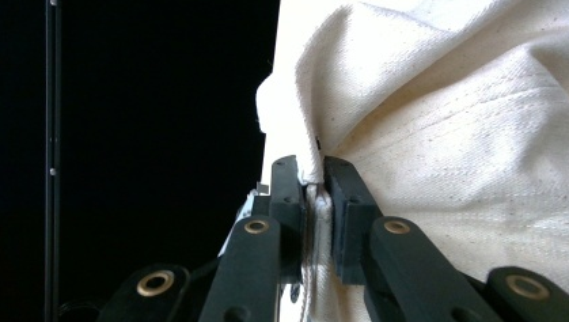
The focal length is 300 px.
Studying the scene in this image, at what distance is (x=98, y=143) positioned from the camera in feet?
3.43

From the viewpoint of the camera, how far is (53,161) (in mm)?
1004

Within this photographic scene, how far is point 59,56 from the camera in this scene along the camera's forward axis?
94.7 cm

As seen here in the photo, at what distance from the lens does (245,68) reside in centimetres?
116.5

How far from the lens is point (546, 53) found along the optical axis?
14.2 centimetres

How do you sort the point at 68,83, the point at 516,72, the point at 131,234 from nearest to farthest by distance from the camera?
the point at 516,72
the point at 68,83
the point at 131,234

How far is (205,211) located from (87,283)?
521 mm

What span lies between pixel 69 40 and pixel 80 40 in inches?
1.18

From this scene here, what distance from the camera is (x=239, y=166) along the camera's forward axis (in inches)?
49.45

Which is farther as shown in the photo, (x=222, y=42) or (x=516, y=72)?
(x=222, y=42)

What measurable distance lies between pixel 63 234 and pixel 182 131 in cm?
56.6

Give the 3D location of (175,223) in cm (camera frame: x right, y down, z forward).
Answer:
(-44.7, 25.7, 121.3)

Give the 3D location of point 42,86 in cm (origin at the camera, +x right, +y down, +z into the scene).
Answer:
(-78.3, -24.2, 94.9)

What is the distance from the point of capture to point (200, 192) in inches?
48.07

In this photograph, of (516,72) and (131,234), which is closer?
(516,72)

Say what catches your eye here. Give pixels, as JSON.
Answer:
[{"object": "cream fabric", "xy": [439, 121]}]

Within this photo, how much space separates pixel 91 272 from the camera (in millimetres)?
1140

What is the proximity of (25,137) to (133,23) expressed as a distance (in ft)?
1.70
